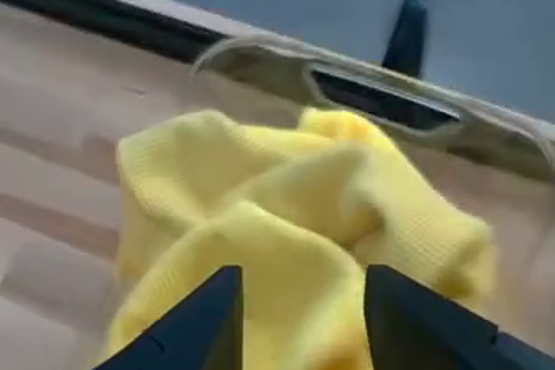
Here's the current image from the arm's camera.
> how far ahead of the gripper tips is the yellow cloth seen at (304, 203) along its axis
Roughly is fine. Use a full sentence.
The forward offset of the yellow cloth seen at (304, 203) from the gripper's fingertips along the gripper's pointing direction is 85 millimeters.
